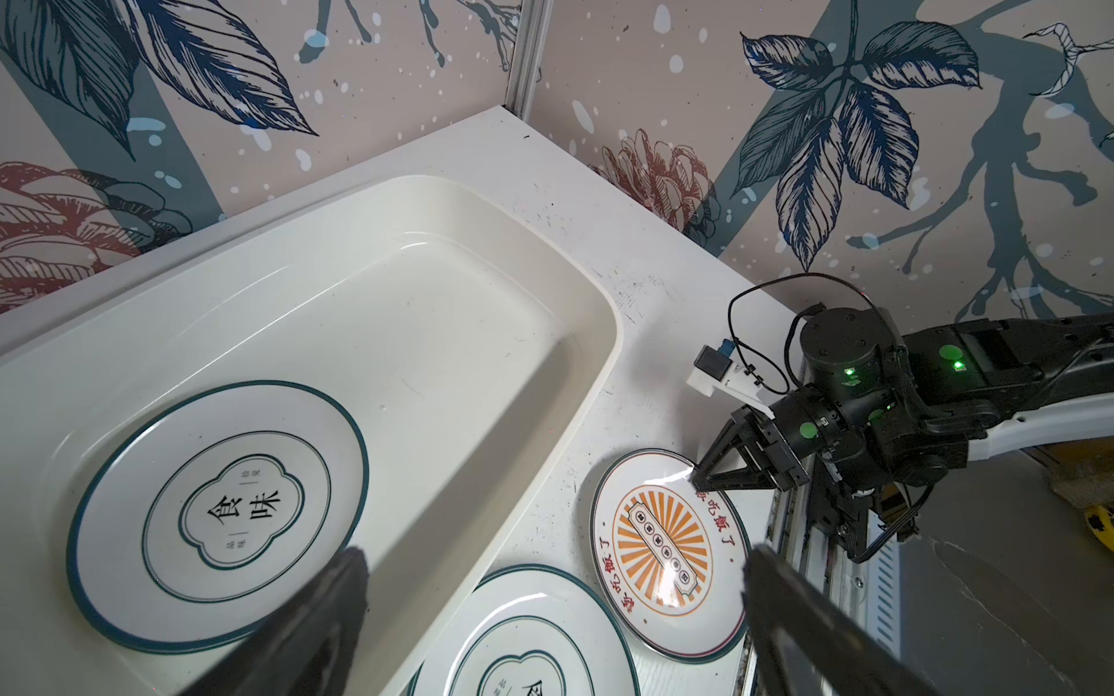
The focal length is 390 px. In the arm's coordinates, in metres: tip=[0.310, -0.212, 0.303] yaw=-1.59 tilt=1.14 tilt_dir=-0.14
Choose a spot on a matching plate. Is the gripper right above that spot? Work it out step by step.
Matching plate: at (531, 639)
Spot straight below the gripper: (458, 637)
Gap right in the picture: about 0.060 m
Gap up in the picture: about -0.001 m
Picture right, in the arm's axes = (cos(yaw), sin(yaw)) = (cos(-1.59), sin(-1.59)) = (-0.019, -1.000)
Picture up, in the arm's axes = (-sin(yaw), cos(yaw)) = (1.000, -0.019)
Move = gap right * picture right + gap up * picture up = 0.060 * (-0.019, -1.000) + (-0.001) * (1.000, -0.019) = (-0.002, -0.060) m
New position = tip + move = (0.310, -0.212) + (-0.002, -0.060) = (0.308, -0.272) m
Distance to move = sqrt((-0.002)^2 + (-0.060)^2) = 0.060 m
Lined up (within 0.02 m)? 0.060 >= 0.02, so no
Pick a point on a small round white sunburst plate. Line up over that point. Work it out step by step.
Small round white sunburst plate: at (671, 544)
Spot straight below the gripper: (458, 637)
Gap right in the picture: about 0.205 m
Gap up in the picture: about 0.074 m
Picture right, in the arm's axes = (cos(yaw), sin(yaw)) = (cos(-1.59), sin(-1.59)) = (-0.019, -1.000)
Picture up, in the arm's axes = (-sin(yaw), cos(yaw)) = (1.000, -0.019)
Move = gap right * picture right + gap up * picture up = 0.205 * (-0.019, -1.000) + 0.074 * (1.000, -0.019) = (0.070, -0.206) m
New position = tip + move = (0.310, -0.212) + (0.070, -0.206) = (0.380, -0.418) m
Distance to move = sqrt(0.070^2 + (-0.206)^2) = 0.218 m
Lined up before the move (within 0.02 m)? 0.218 >= 0.02, so no
